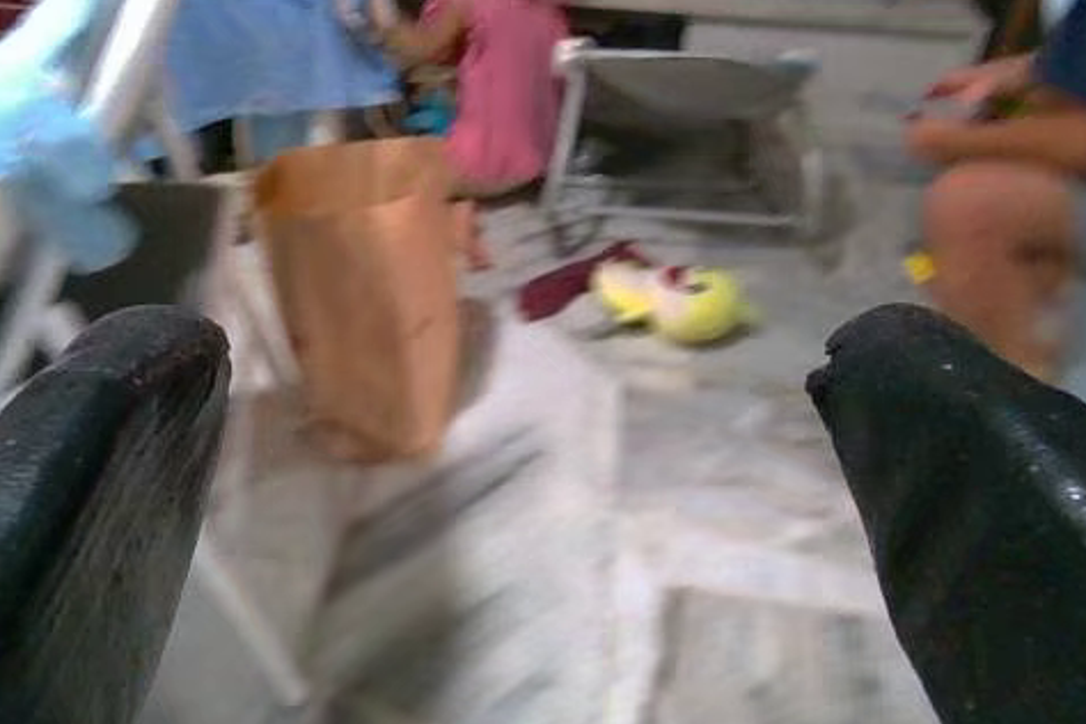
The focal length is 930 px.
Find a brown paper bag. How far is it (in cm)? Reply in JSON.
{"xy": [367, 289], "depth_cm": 104.9}
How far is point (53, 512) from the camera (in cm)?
6.1
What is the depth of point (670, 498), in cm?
111.1
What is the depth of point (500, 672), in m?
0.922
